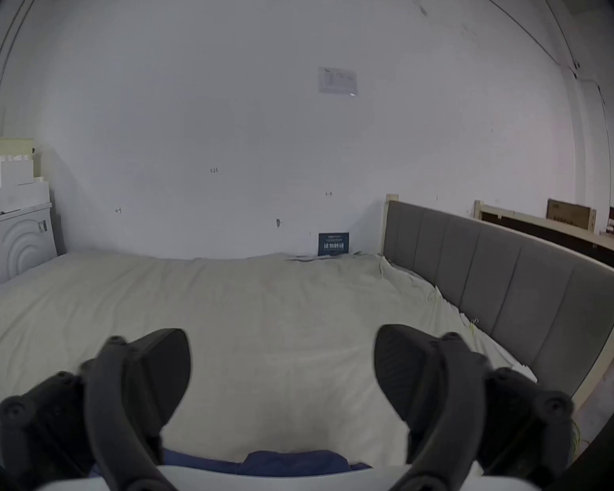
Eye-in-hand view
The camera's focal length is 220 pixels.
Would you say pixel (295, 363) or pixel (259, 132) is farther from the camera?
pixel (259, 132)
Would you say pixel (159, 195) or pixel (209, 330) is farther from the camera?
pixel (159, 195)
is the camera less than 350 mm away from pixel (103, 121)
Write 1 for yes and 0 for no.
0
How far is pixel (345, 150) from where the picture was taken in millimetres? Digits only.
1120
